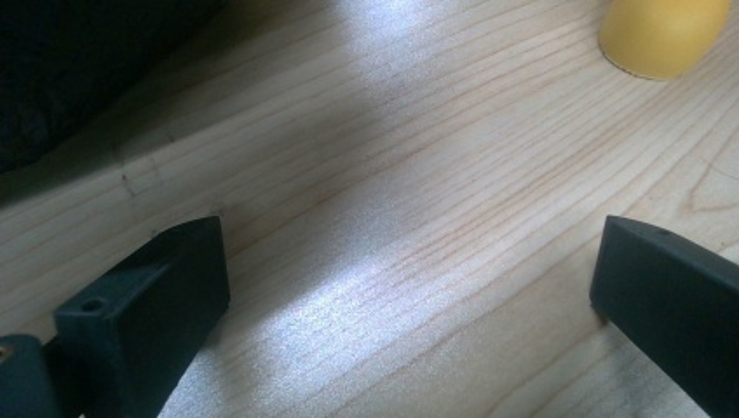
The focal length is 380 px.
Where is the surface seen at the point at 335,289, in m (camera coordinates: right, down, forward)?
(-0.009, 0.022, 0.102)

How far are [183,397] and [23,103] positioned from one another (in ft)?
0.255

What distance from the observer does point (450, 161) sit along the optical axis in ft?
0.390

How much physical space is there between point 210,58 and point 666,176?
0.519 feet

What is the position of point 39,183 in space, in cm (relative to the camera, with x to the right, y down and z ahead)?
(-10.1, -0.8, 11.5)

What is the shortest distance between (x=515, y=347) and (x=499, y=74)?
92 millimetres

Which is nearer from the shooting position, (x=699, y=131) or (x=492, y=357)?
(x=492, y=357)

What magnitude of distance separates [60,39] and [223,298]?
0.068 meters

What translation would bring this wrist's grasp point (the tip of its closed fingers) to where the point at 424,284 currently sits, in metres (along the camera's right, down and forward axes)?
(0.005, 0.013, -0.011)

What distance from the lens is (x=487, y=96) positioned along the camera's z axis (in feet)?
0.427

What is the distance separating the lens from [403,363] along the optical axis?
94mm

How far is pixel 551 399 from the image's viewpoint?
0.091 meters

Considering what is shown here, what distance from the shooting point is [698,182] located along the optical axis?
4.57 inches

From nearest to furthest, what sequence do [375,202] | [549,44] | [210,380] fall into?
[210,380] → [375,202] → [549,44]

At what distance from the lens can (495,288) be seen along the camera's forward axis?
0.102 metres

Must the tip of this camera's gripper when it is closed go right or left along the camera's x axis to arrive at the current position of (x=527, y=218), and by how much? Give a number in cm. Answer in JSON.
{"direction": "right", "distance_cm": 3.6}

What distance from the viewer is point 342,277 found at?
10.3cm

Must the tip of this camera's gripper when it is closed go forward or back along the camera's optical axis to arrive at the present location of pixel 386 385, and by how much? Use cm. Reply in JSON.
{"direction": "back", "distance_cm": 2.1}

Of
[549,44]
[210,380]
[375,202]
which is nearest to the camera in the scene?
[210,380]

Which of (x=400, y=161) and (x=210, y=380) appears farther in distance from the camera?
(x=400, y=161)

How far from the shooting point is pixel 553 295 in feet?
0.333

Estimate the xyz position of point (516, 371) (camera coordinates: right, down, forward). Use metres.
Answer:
(0.036, 0.040, 0.093)

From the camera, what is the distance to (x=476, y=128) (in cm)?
12.4

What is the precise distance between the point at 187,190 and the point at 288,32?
72 millimetres

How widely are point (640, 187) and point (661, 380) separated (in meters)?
0.055

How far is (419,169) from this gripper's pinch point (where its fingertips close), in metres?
0.021

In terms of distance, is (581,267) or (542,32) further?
(542,32)
